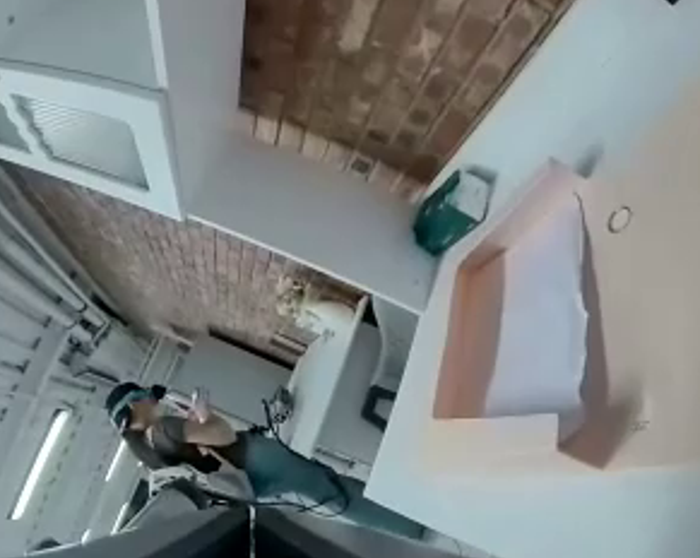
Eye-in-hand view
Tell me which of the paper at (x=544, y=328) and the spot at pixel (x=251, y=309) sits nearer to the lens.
paper at (x=544, y=328)

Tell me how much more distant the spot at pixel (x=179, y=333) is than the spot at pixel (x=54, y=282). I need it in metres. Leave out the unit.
1.13

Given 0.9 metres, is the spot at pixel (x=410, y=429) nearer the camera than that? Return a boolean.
True

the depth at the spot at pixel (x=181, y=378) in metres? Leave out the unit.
2.43

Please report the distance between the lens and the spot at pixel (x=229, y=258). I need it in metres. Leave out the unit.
1.49

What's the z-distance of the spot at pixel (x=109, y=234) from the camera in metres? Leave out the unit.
1.65

